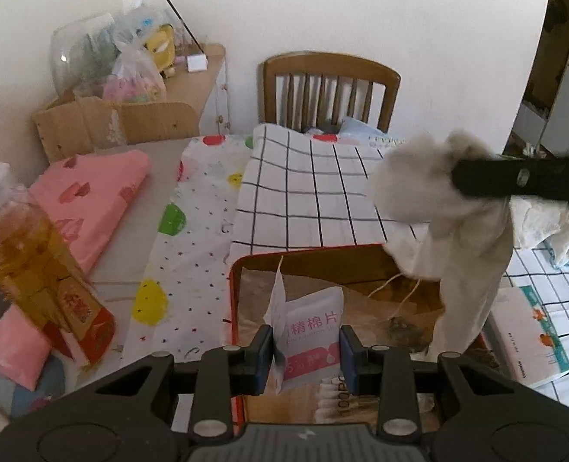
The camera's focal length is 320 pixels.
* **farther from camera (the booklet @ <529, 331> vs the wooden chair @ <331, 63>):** the wooden chair
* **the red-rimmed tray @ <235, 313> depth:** 22.3 centimeters
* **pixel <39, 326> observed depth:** 19.0 centimeters
